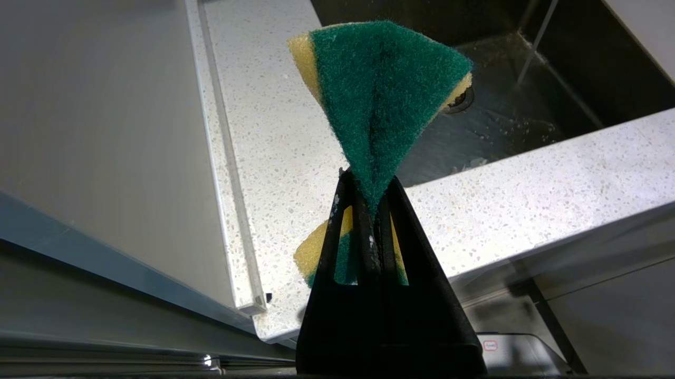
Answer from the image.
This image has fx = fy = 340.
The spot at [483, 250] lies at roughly 335 millimeters from the camera.
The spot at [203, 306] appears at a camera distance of 234 millimeters.
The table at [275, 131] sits 412 millimeters from the camera.
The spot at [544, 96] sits 712 millimeters from the camera.
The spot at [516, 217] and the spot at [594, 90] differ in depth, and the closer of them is the spot at [516, 217].
